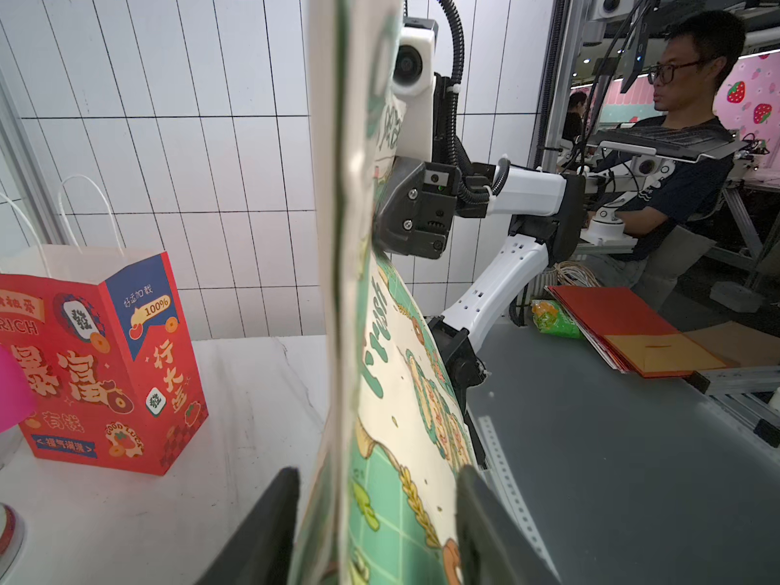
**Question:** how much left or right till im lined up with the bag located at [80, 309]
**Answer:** Approximately 31.0 cm left.

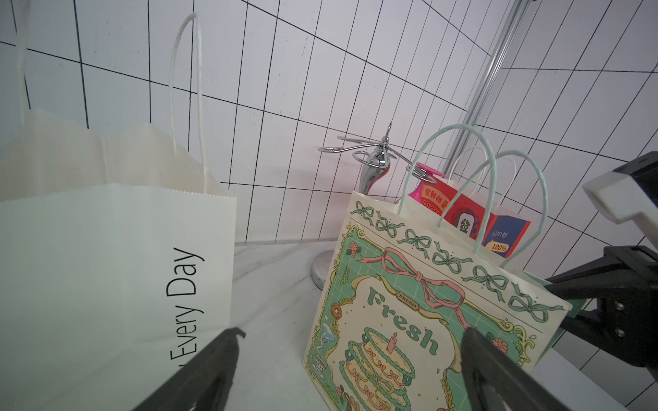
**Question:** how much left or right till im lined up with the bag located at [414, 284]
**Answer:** Approximately 6.9 cm right.

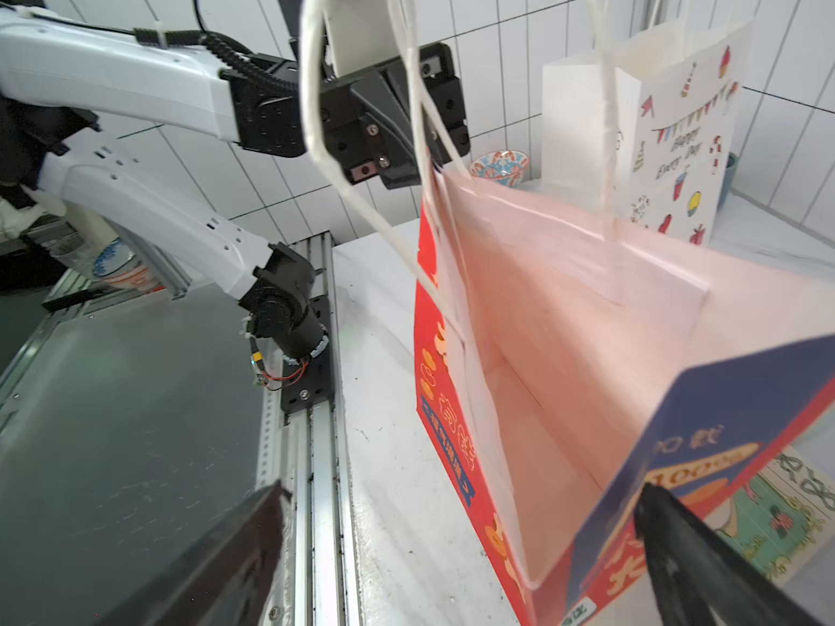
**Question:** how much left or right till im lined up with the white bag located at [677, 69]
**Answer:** Approximately 19.8 cm right.

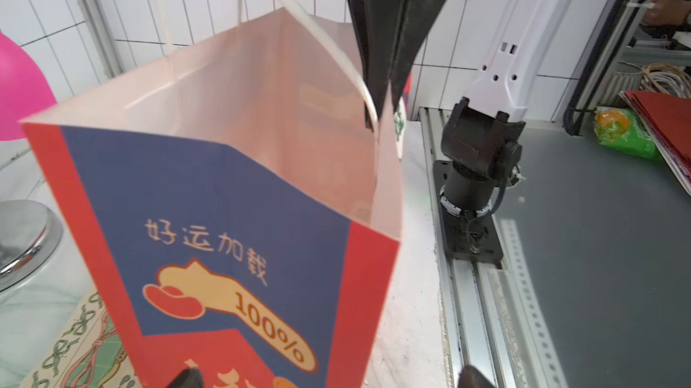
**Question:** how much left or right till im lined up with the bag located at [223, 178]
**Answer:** Approximately 2.7 cm left.

